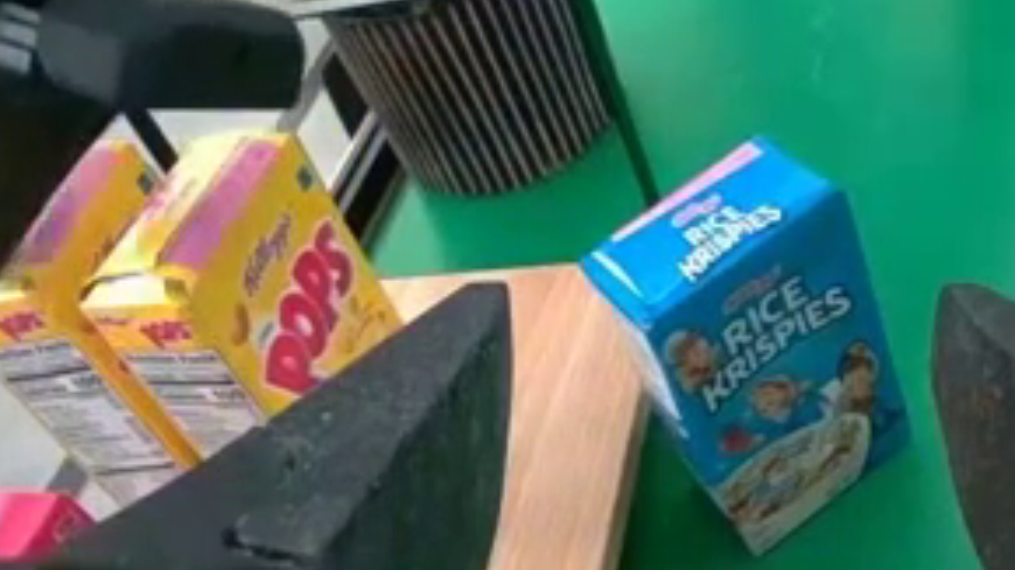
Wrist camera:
### To grasp the blue cereal box near column 733, row 278, what opening width is needed? Use cm. No need to be exact.
8

### What's the distance from my viewpoint to the blue cereal box near column 733, row 278? Use cm. No need to be exact.
32

### How far from the camera would you say the yellow box near column 236, row 298 is? Use cm. No need to be exact.
33

